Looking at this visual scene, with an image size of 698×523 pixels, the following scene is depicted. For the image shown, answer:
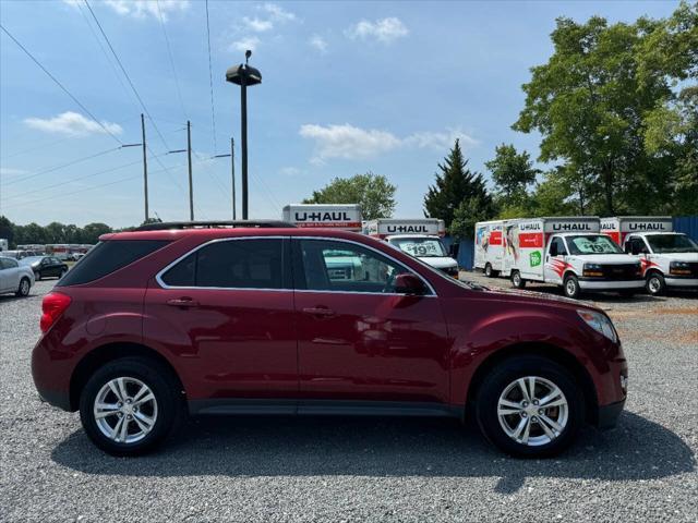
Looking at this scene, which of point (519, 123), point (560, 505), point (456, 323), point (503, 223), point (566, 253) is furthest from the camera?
point (519, 123)

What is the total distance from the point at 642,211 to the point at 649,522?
3326cm

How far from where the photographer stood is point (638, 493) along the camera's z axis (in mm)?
3473

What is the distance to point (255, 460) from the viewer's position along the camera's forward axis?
408 cm

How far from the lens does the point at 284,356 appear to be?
405 cm

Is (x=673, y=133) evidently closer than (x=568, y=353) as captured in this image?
No

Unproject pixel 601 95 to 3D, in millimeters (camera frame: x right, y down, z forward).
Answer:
(14404, -9489, 30516)

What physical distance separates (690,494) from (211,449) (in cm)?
342

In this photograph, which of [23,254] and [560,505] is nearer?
[560,505]

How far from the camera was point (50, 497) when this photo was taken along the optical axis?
11.5 feet

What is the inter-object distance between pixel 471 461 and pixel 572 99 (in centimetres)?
3065

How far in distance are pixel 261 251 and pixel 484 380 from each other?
2.02m

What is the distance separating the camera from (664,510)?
3240 millimetres

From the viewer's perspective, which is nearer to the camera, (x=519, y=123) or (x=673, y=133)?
(x=673, y=133)

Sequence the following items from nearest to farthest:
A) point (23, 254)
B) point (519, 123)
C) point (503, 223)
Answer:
point (503, 223) → point (519, 123) → point (23, 254)

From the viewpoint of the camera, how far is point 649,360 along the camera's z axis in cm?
752

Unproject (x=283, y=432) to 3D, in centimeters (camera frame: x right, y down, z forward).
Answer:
(-58, 149, 468)

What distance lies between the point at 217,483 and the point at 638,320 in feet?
34.6

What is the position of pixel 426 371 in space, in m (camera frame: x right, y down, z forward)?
(0.58, 0.82, 4.01)

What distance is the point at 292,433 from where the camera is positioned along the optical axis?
4648mm

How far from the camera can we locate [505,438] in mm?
4000

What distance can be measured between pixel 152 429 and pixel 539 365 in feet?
9.79

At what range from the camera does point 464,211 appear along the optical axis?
1667 inches
